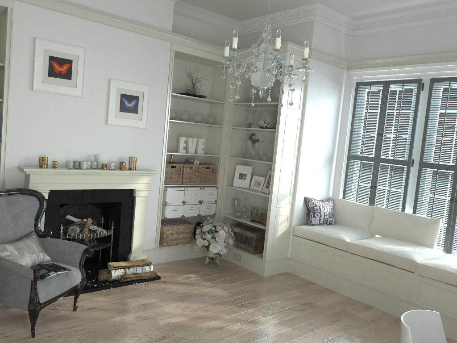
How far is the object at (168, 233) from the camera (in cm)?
522.9
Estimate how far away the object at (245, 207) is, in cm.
554.4
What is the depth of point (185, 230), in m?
5.35
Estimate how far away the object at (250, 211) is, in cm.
552.8
